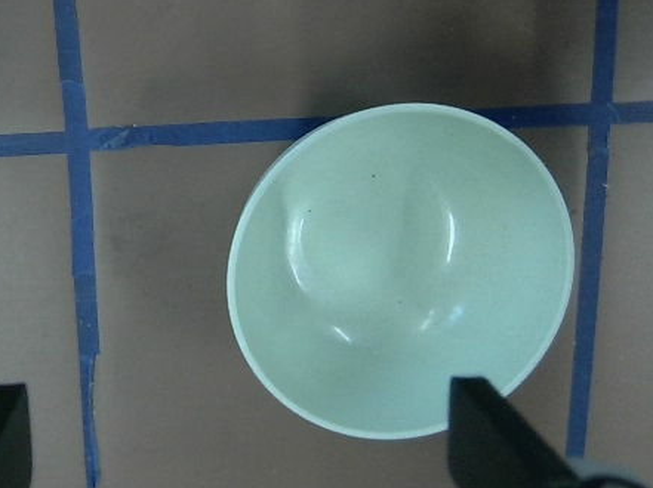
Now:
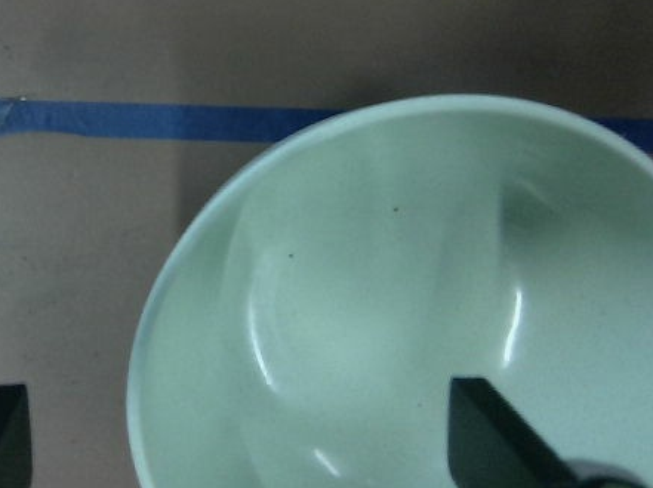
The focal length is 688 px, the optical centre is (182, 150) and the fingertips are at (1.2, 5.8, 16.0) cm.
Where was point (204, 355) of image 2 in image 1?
[264, 275]
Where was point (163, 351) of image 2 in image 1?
[244, 276]
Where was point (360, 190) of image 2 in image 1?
[350, 165]
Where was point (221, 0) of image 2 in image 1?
[254, 55]
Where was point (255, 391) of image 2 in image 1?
[297, 298]
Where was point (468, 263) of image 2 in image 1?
[422, 206]
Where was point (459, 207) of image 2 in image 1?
[413, 171]
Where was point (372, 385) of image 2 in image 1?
[368, 290]
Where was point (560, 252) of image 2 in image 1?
[474, 193]
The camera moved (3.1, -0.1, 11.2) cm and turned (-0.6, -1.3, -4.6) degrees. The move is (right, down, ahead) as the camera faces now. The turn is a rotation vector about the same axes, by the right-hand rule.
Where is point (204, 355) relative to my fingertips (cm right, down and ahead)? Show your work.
Match in image 1: (264, 275)
Lens distortion: small
Without the rotation = (264, 275) rotated by (0.6, 1.3, 4.6) degrees = (270, 275)
Disparity in y = 275 - 355 = -80 px
Pixels from centre = 275 - 150 = 125 px
Depth = (focal length · move down - pixels from centre · move ahead) / disparity = (688 · (-0.1) - 125 · 11.2) / (-80) = (-68.8 - 1400) / (-80) = -1468.8 / (-80) = 18.4 cm
Right of the camera = (x - centre x) · depth / focal length = (204 - 182) · 18.4 / 688 = 0.6 cm
Down from the camera = (y - centre y) · depth / focal length = (355 - 150) · 18.4 / 688 = 5.5 cm
From the fingertips = (right, down, depth) - fingertips = (0.6, 5.5, 18.4) - (1.2, 5.8, 16.0) = (-0.6, -0.3, 2.4) cm
Is that point where the fingertips would close? no
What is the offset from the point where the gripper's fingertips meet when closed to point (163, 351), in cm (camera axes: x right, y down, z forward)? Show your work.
Match in image 1: (244, 276)
Lens distortion: small
Without the rotation = (244, 276) rotated by (0.6, 1.3, 4.6) degrees = (250, 274)
Disparity in x = 250 - 163 = 87 px
Pixels from centre = 250 - 182 = 68 px
Depth = (focal length · move right - pixels from centre · move ahead) / disparity = (688 · 3.1 - 68 · 11.2) / 87 = (2132.8 - 761.6) / 87 = 1371.2 / 87 = 15.8 cm
Right of the camera = (x - centre x) · depth / focal length = (163 - 182) · 15.8 / 688 = -0.4 cm
Down from the camera = (y - centre y) · depth / focal length = (351 - 150) · 15.8 / 688 = 4.6 cm
From the fingertips = (right, down, depth) - fingertips = (-0.4, 4.6, 15.8) - (1.2, 5.8, 16.0) = (-1.6, -1.2, -0.2) cm
Is that point where the fingertips would close? maybe
